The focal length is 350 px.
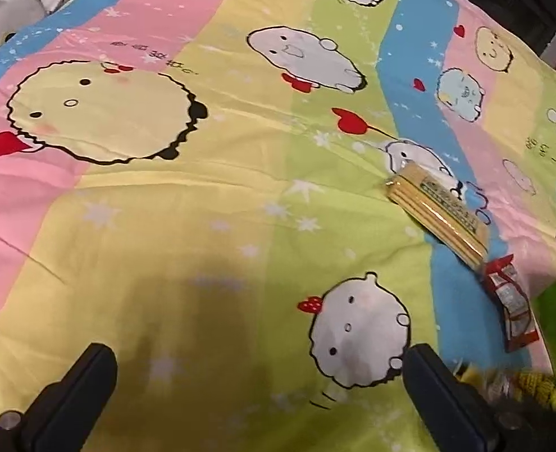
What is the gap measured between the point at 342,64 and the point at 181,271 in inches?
15.18

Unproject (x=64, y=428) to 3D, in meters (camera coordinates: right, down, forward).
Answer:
(-0.054, 0.050, 0.063)

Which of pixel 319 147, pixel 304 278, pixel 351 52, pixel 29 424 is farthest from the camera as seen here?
pixel 351 52

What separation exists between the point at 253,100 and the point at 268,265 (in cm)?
16.4

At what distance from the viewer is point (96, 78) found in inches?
8.99

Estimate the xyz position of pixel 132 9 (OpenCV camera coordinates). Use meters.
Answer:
(-0.171, -0.265, 0.329)

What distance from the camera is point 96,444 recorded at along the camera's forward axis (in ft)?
0.328

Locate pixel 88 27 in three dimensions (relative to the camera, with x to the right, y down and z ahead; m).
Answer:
(-0.195, -0.214, 0.279)

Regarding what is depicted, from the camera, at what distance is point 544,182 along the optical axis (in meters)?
0.521

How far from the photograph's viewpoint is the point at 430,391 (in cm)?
8.6

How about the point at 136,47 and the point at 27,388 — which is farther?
the point at 136,47

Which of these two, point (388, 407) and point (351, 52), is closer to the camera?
point (388, 407)

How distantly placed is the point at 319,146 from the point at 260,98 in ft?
0.235

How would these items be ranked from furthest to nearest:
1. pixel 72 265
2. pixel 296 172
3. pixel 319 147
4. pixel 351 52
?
pixel 351 52
pixel 319 147
pixel 296 172
pixel 72 265

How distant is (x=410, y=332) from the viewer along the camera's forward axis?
19.3 cm

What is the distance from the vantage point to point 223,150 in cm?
23.3

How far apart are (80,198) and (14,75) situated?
154mm

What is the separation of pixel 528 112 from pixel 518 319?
52.2 centimetres

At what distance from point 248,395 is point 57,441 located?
0.093 meters

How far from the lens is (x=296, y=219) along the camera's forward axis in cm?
21.7

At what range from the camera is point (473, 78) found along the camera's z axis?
503mm

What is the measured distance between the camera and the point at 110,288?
0.144 metres
